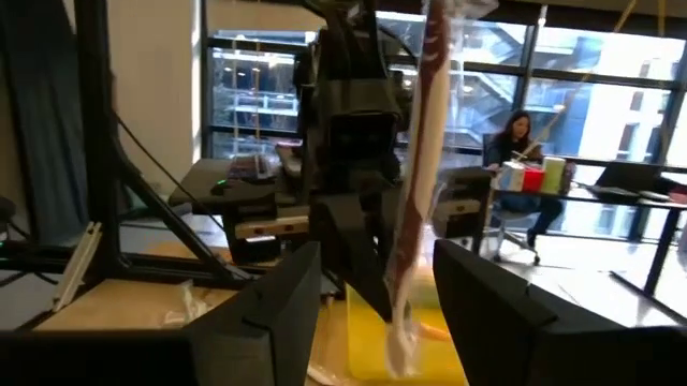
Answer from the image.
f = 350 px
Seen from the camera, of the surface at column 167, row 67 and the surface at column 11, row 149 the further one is the surface at column 167, row 67.
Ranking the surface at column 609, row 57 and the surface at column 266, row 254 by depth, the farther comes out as the surface at column 609, row 57.
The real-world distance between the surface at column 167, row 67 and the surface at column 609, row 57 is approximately 4.22 m.
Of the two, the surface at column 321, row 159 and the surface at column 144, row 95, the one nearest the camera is the surface at column 321, row 159.
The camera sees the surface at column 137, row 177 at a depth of 0.59 m.
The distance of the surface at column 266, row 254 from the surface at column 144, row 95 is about 3.66 m.
